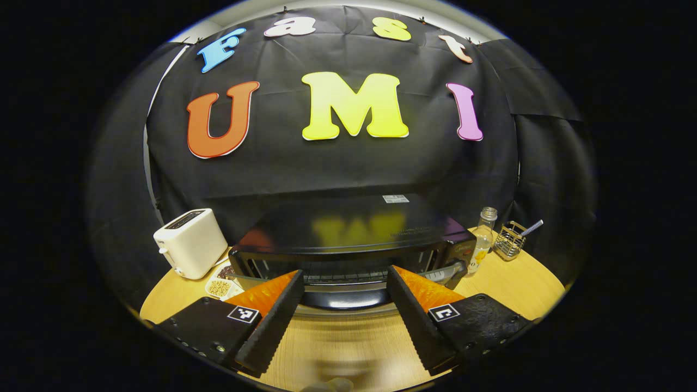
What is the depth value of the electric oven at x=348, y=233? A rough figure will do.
About 21 centimeters from the camera.
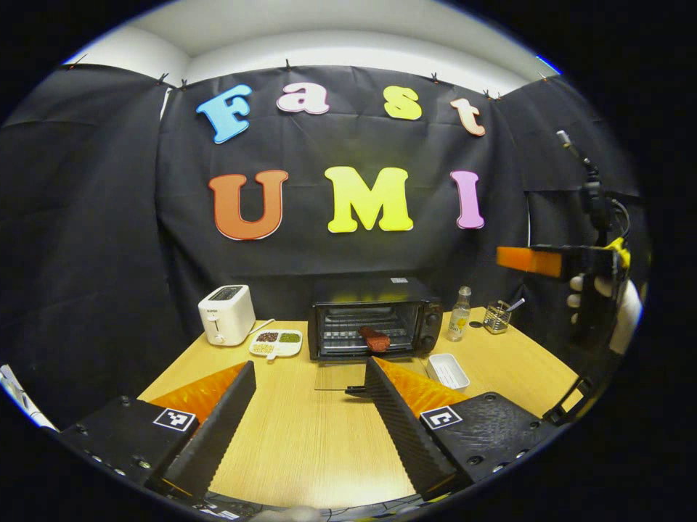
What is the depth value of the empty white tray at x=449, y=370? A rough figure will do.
About 50 centimeters from the camera.
